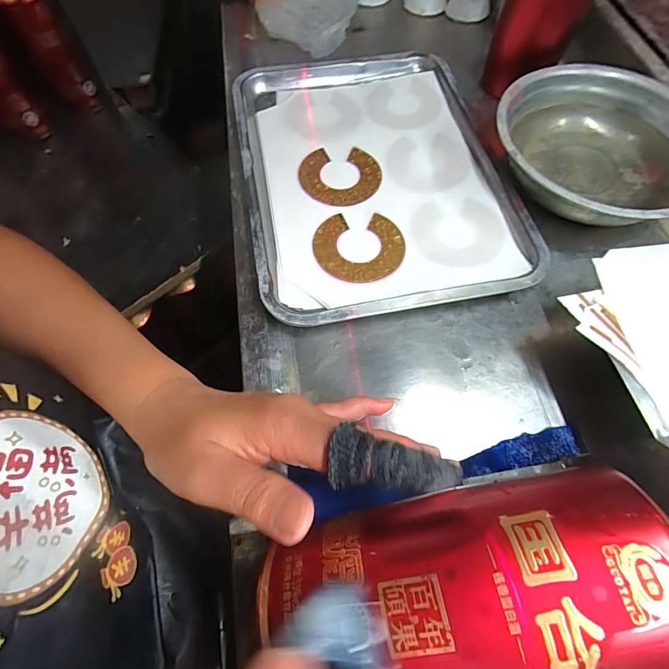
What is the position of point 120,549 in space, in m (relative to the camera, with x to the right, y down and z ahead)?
(-0.124, 0.125, 0.223)

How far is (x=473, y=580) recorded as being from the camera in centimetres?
14.6

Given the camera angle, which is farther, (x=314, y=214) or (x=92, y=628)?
(x=314, y=214)

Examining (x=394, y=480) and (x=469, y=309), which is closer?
(x=394, y=480)

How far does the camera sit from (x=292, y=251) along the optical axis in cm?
35.3

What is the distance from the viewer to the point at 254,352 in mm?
312

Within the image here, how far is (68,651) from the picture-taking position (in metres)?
0.181

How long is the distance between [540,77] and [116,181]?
616 millimetres

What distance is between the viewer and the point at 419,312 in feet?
1.098

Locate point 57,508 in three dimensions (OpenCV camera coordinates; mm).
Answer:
(-144, 91, 199)

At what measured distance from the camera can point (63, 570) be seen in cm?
19.4

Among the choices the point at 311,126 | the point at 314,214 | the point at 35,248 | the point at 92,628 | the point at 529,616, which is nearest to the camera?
the point at 529,616

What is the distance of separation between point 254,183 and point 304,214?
6.0 centimetres

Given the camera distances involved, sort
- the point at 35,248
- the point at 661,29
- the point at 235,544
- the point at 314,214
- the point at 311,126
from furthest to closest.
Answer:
the point at 661,29, the point at 311,126, the point at 314,214, the point at 35,248, the point at 235,544

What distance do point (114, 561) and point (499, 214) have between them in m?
0.410

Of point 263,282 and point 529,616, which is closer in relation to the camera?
point 529,616

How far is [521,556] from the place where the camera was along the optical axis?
0.479ft

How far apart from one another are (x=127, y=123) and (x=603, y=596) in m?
0.917

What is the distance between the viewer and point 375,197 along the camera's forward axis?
1.268 feet

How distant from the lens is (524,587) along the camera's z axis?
0.140 metres

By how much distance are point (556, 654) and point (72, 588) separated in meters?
0.219

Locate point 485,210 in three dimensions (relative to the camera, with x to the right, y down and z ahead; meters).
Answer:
(0.149, -0.122, 0.379)

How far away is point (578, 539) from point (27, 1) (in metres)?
0.906
